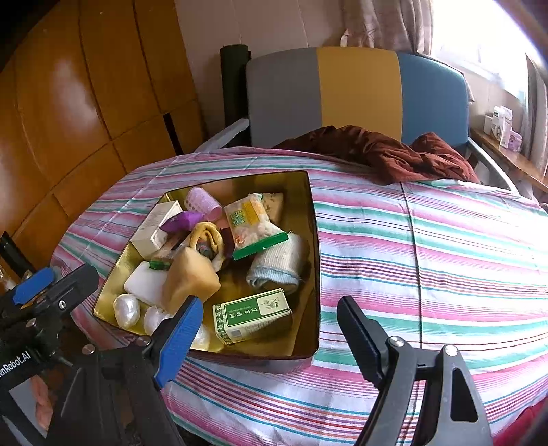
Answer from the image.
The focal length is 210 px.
brown garment pixel: 377,155
camera-to-spot at 266,224 distance: 229 millimeters
